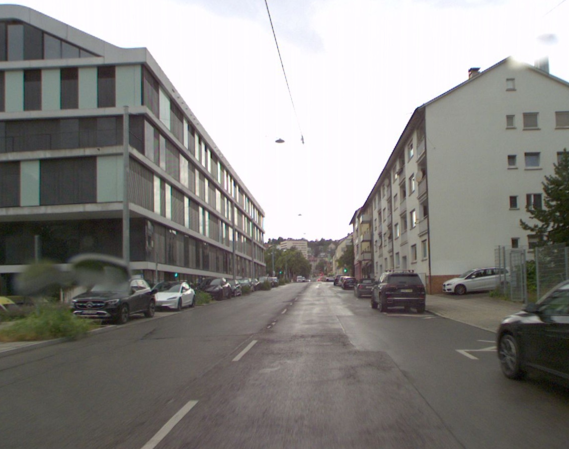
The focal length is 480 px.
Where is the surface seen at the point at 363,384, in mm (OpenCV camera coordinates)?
(1218, 2438, 7174)

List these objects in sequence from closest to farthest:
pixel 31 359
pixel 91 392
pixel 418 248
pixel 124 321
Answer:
pixel 91 392 < pixel 31 359 < pixel 124 321 < pixel 418 248

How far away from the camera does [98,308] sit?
16644mm

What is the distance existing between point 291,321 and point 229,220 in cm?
4719

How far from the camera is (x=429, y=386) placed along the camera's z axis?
6.98 metres

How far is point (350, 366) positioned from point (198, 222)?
1651 inches

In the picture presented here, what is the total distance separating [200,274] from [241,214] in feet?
99.7

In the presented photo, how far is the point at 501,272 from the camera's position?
84.7 ft

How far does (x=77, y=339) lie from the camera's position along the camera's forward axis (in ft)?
44.0

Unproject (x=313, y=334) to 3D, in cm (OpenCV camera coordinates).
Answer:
(84, 313, 1353)

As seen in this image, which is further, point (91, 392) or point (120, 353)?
point (120, 353)

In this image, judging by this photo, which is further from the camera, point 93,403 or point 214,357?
point 214,357

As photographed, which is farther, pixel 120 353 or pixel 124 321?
pixel 124 321

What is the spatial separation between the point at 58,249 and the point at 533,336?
1333 inches

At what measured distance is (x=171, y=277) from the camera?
39.9 m

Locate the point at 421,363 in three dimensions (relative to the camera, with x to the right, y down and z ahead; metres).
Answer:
(2.57, 2.58, 8.72)

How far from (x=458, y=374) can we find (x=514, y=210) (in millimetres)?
27633

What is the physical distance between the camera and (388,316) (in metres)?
19.4

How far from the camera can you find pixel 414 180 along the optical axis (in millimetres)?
35427

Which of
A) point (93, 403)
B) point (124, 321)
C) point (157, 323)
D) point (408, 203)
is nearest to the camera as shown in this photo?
point (93, 403)

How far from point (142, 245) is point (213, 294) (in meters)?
6.09

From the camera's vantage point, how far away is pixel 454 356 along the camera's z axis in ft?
30.9

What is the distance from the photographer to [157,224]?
36735 millimetres
